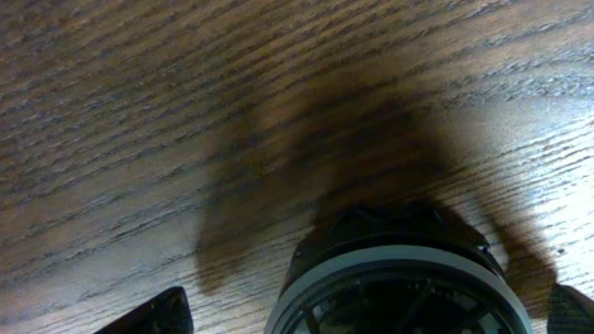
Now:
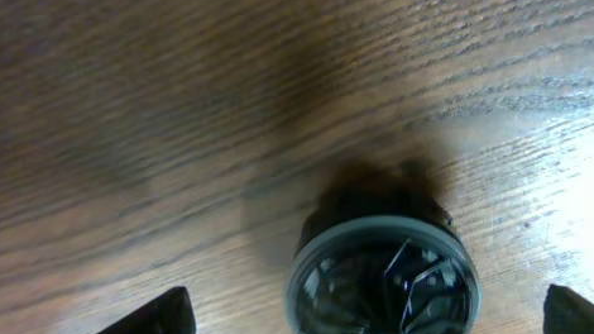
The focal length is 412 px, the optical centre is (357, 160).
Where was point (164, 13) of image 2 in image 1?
out of view
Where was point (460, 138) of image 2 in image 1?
[473, 134]
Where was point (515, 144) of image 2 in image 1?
[547, 143]
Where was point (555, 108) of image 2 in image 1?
out of view
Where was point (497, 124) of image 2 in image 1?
[523, 116]
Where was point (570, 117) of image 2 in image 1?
out of view
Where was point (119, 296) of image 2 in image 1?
[43, 333]
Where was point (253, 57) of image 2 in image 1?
[193, 24]
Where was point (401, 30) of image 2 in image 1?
out of view
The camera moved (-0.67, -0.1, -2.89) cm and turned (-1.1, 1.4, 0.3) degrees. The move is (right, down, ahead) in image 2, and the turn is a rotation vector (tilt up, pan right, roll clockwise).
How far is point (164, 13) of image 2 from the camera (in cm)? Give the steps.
Same point in image 1: out of view, so can't triangulate
Depth by eye ≈ 10.3 cm
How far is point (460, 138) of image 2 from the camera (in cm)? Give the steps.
Same point in image 1: (473, 134)
Lens distortion: small
With the camera's turn undone = (473, 134) rotated by (1.1, -1.4, -0.3) degrees = (462, 126)
Disparity in y = 126 - 138 = -12 px
Pixels from centre = 126 - 160 = -34 px
Depth = (focal length * move down - pixels from centre * move ahead) / disparity = (412 * (-0.1) - (-34) * (-2.89)) / (-12) = (-41.2 - 98.26) / (-12) = -139.46 / (-12) = 11.6 cm
